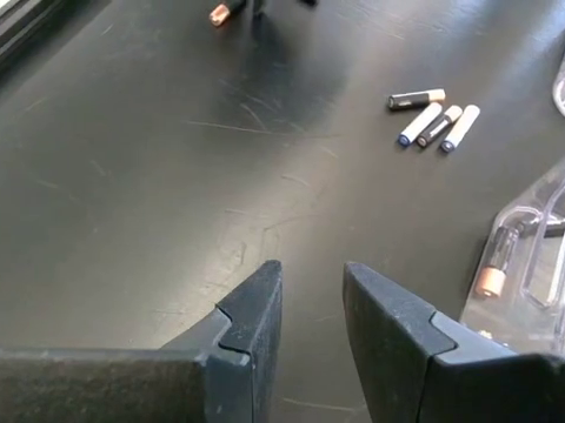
Query: How far off is the surface at (75, 362) from the surface at (430, 210)? [m] Return JSON.
Result: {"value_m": 0.267}
Query: Out of the surface at (75, 362) and the surface at (203, 175), which one is the farther away? Return JSON.
Result: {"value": "surface at (203, 175)"}
Query: Which is closer to where the photo was taken from, the surface at (430, 210) or the surface at (294, 46)? Return JSON.
Result: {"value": "surface at (430, 210)"}
